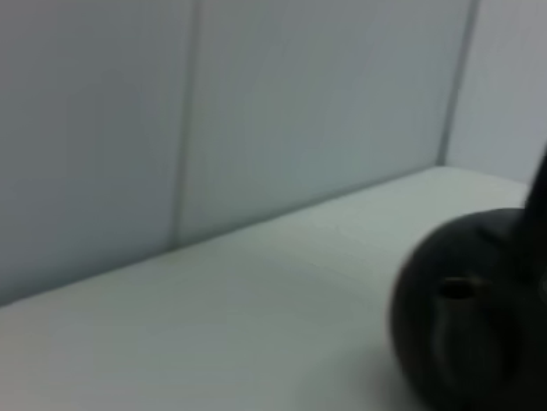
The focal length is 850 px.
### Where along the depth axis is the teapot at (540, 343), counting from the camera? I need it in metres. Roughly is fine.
That's 0.33 m.

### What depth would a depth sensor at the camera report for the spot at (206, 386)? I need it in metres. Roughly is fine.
About 0.39 m.

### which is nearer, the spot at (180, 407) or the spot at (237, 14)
The spot at (180, 407) is closest.

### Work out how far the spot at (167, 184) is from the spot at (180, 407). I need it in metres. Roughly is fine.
They're about 0.19 m apart.

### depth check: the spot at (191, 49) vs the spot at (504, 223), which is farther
Farther: the spot at (191, 49)

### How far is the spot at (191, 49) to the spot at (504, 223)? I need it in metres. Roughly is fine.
Around 0.22 m, point to point.

